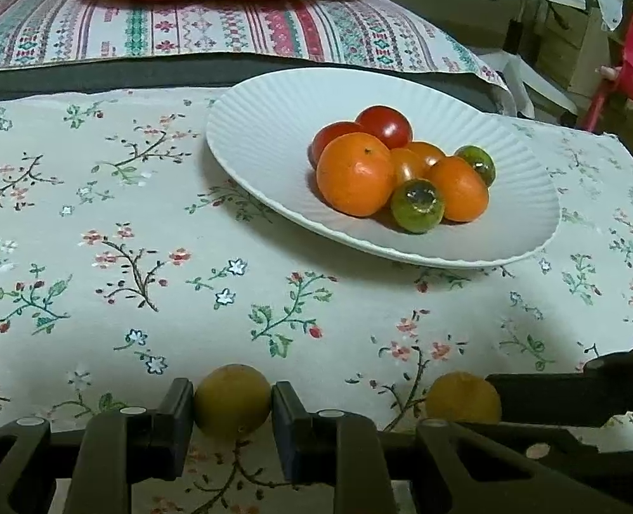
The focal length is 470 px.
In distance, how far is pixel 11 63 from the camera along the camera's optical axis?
29.7cm

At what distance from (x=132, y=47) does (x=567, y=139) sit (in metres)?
0.447

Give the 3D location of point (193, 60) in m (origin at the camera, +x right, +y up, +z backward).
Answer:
(-0.095, 0.162, -0.354)

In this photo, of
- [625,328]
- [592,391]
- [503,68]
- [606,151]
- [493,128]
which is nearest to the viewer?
[592,391]

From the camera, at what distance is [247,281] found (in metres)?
0.220

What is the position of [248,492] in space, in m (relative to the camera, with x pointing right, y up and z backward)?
(-0.021, -0.082, -0.149)

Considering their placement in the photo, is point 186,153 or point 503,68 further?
point 503,68

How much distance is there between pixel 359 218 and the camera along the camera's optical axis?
0.815 feet

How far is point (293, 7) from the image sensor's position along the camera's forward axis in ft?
1.338

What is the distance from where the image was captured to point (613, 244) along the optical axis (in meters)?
0.323

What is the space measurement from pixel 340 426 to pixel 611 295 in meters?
0.264

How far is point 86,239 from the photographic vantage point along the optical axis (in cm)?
22.0

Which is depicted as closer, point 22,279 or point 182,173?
point 22,279

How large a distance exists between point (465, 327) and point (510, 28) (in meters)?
1.472

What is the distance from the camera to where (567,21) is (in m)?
1.661

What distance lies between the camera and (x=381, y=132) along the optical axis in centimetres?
29.0

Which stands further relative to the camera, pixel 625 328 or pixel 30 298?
pixel 625 328

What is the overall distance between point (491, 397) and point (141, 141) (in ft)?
0.850

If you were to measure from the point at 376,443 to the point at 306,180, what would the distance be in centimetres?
20.0

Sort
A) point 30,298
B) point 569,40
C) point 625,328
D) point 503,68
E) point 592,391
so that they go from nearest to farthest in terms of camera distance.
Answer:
point 592,391 → point 30,298 → point 625,328 → point 503,68 → point 569,40

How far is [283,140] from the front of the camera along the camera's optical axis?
29.0 centimetres

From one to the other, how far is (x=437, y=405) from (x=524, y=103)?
4.374ft

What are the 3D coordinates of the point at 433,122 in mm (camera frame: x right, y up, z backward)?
(88, 98, -333)
